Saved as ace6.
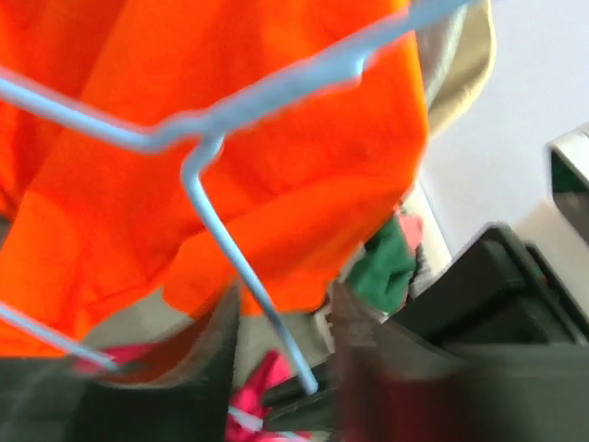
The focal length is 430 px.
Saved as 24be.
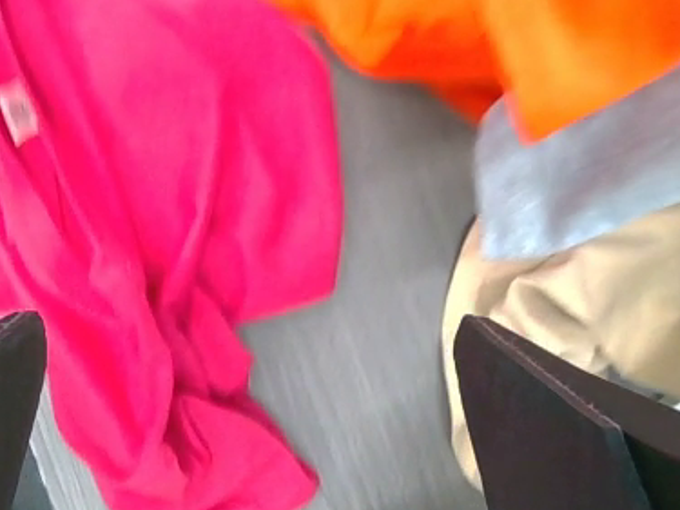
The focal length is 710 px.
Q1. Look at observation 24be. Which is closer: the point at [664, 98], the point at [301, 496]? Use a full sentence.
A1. Of the point at [664, 98] and the point at [301, 496], the lower depth value goes to the point at [664, 98].

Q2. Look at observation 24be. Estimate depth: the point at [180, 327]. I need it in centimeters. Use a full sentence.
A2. From the look of it, the point at [180, 327] is 38.8 cm from the camera.

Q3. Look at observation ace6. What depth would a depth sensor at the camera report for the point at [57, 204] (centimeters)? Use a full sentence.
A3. The camera sees the point at [57, 204] at a depth of 37.8 cm.

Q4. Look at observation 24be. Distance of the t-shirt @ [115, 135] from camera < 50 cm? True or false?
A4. True.

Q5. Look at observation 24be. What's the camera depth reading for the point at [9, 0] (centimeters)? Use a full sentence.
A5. The picture puts the point at [9, 0] at a depth of 35.8 cm.

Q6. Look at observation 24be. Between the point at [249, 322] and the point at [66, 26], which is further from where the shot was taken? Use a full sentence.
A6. Ranking the point at [66, 26] and the point at [249, 322] by depth, the farther comes out as the point at [249, 322].

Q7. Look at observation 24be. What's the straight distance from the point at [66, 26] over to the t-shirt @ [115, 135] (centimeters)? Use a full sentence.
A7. The straight-line distance between the point at [66, 26] and the t-shirt @ [115, 135] is 6.5 cm.

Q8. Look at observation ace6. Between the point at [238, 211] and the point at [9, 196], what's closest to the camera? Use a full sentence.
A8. Comparing the point at [238, 211] and the point at [9, 196], the smaller distance from the camera belongs to the point at [238, 211].

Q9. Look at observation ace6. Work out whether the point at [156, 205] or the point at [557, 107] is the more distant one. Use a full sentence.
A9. Given the point at [156, 205] and the point at [557, 107], the farther one from the lens is the point at [557, 107].

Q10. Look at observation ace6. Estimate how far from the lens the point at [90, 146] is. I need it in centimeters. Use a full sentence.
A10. The point at [90, 146] sits 33.9 cm from the camera.

